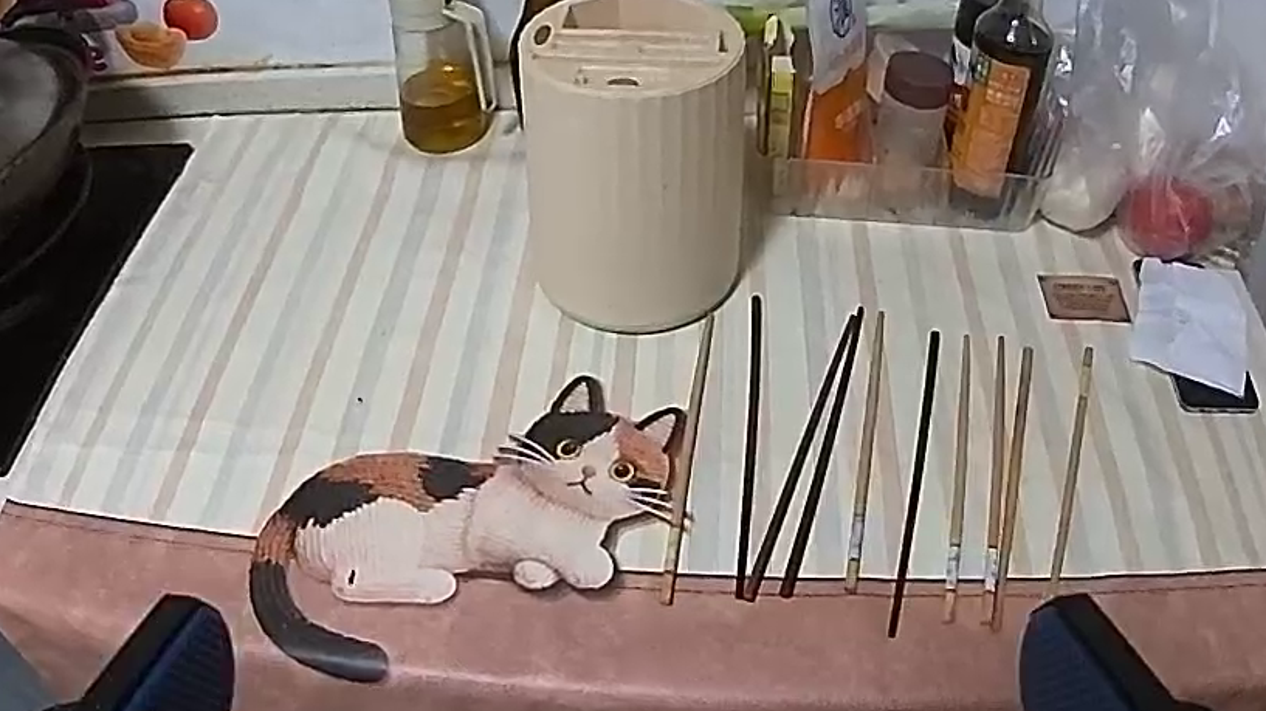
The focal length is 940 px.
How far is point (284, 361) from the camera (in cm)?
66.1
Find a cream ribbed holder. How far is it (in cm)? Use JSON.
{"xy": [629, 79], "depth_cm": 56.6}
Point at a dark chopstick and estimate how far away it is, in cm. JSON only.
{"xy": [845, 352], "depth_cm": 67.6}
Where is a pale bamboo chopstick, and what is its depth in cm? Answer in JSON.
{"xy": [715, 310], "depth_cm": 70.6}
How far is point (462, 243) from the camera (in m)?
0.743
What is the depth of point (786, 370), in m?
0.664
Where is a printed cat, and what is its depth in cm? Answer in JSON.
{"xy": [380, 527], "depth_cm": 57.1}
